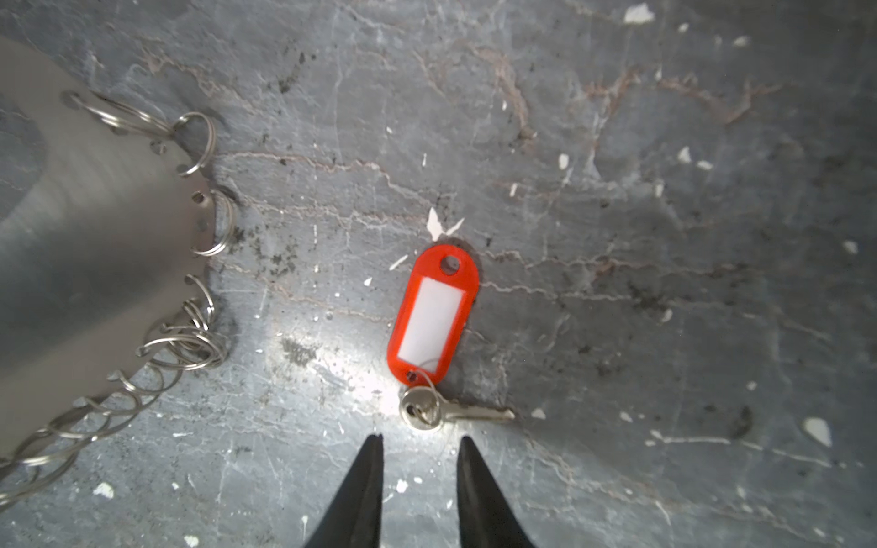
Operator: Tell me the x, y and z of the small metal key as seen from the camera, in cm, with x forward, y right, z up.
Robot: 10.9, 0.2, -4.5
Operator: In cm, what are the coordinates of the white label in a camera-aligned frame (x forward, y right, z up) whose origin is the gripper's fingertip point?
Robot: 1.0, 0.7, 4.1
